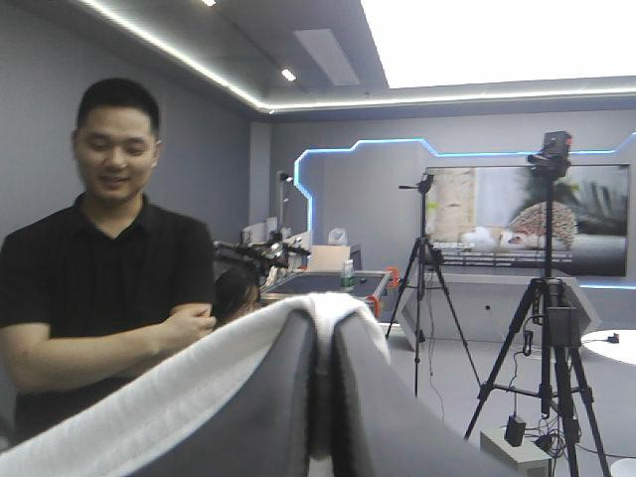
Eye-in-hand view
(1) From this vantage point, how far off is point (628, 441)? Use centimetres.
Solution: 300.5 cm
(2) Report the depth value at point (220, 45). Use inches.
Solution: 140.4 in
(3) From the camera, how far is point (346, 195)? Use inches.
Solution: 225.8 in
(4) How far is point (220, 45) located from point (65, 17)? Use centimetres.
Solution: 107.2 cm
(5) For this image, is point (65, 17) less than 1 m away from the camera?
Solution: no
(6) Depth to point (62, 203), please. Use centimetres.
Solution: 294.0 cm
